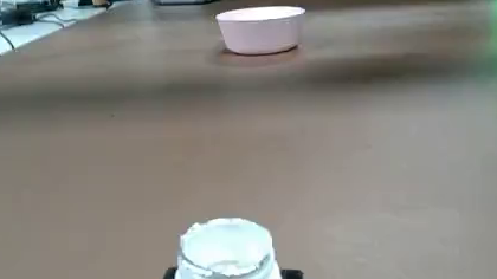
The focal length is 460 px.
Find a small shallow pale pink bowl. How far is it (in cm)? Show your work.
Location: (251, 30)
Edge pixels: (221, 33), (301, 28)
Size in pixels = √((301 − 221)² + (33 − 28)²) = 80 px
Actual size ≈ 10.5 cm
Distance = focal length × actual size ÷ size in pixels = 460 × 10.5 ÷ 80 = 60.4 cm
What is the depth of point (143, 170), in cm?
30.7
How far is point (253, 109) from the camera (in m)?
0.402
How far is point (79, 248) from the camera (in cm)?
22.8
